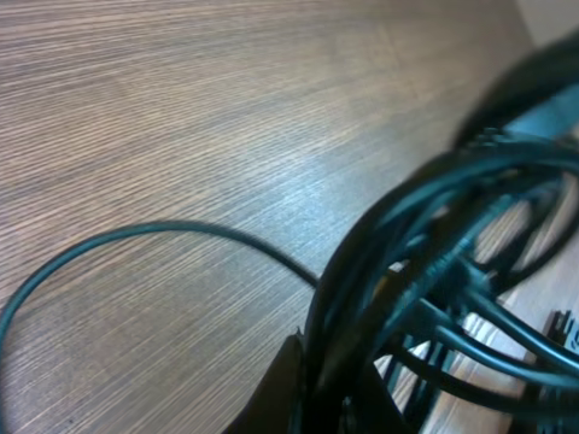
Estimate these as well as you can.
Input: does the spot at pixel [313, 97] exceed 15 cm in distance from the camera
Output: yes
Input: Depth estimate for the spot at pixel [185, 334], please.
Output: 23.9 cm
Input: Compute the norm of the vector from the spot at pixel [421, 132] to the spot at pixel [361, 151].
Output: 10.6 cm
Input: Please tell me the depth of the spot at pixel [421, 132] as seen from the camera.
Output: 42.4 cm
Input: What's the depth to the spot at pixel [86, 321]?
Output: 21.4 cm
